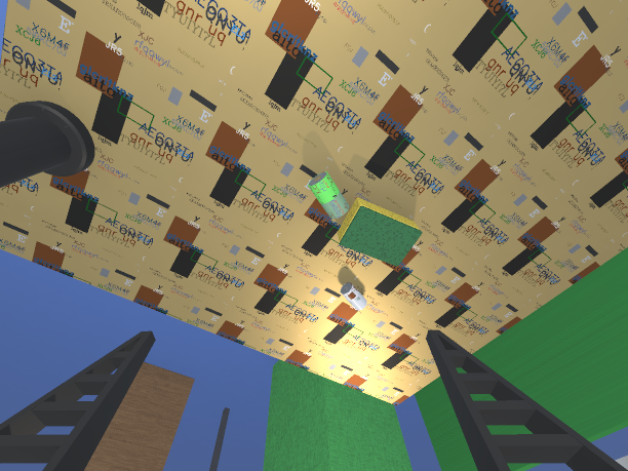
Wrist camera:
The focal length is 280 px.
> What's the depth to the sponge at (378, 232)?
~40.8 cm
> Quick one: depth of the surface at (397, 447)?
~130.4 cm
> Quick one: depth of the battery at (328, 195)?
~38.1 cm
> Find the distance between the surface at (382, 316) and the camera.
~54.7 cm
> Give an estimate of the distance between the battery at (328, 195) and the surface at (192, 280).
~29.0 cm
